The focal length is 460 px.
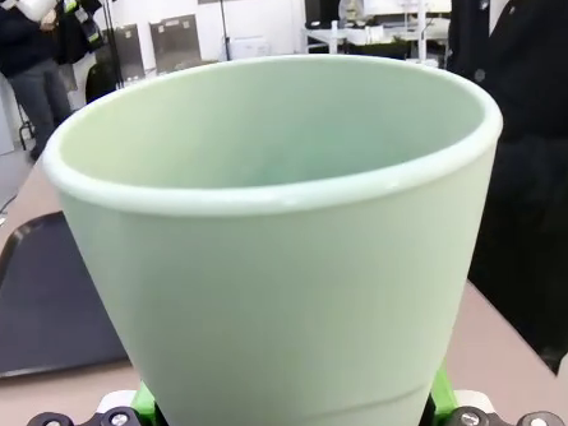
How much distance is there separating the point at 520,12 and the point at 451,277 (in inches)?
21.35

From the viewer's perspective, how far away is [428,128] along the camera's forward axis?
3.84 inches

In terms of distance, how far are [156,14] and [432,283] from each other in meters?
4.38

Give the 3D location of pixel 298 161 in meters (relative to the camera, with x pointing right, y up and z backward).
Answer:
(0.004, 0.014, -0.124)

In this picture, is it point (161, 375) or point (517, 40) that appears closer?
point (161, 375)

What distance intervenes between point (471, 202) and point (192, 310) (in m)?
0.05

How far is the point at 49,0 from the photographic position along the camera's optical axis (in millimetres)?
985

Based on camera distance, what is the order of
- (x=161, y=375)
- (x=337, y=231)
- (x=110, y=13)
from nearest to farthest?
(x=337, y=231) → (x=161, y=375) → (x=110, y=13)

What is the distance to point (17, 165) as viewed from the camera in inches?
138.57

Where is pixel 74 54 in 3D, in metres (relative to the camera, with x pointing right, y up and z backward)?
(-1.753, 1.337, -3.452)

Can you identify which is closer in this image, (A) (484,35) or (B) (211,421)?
(B) (211,421)

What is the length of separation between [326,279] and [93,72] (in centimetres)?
406.2

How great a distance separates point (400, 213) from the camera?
0.06 m

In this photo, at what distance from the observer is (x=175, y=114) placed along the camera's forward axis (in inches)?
4.34

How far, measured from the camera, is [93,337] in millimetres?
432

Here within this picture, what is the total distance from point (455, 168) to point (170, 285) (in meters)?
0.04

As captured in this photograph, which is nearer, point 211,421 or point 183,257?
point 183,257

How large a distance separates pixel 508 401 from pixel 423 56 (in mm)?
2993

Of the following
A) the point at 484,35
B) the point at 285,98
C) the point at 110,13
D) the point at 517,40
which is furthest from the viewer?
the point at 110,13

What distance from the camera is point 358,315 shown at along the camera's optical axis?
0.07 m

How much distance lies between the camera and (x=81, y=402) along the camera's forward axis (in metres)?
0.36

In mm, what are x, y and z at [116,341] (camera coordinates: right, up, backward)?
(-165, -126, -424)

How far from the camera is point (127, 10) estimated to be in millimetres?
3769
